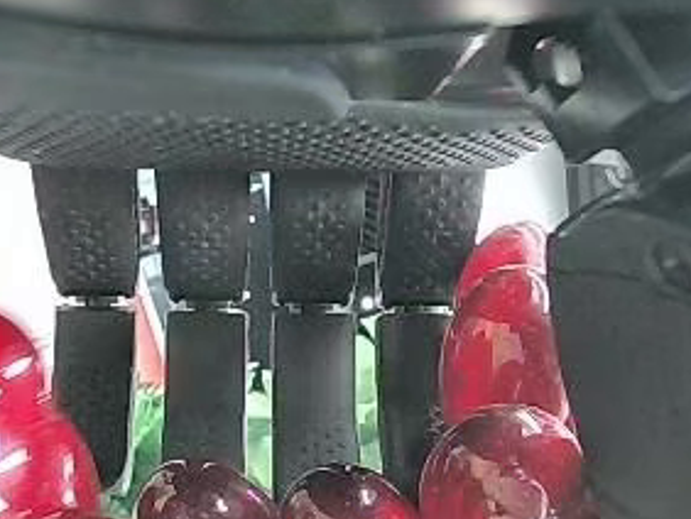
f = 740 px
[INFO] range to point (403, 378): 4.7 inches
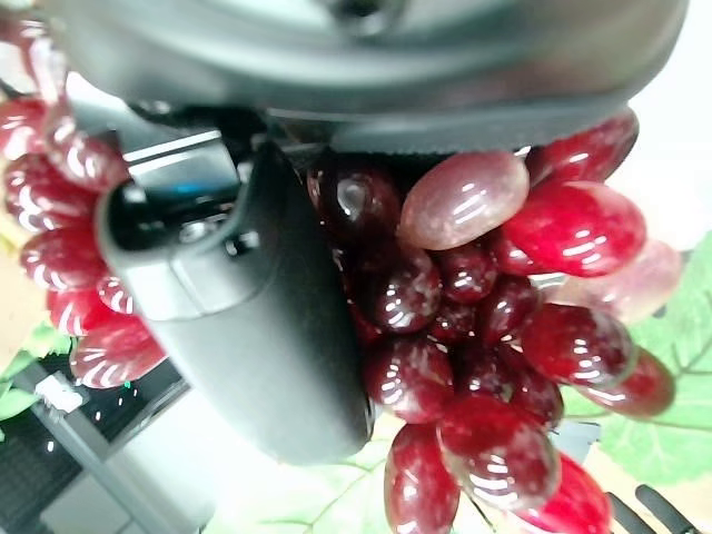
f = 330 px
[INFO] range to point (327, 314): 2.6 inches
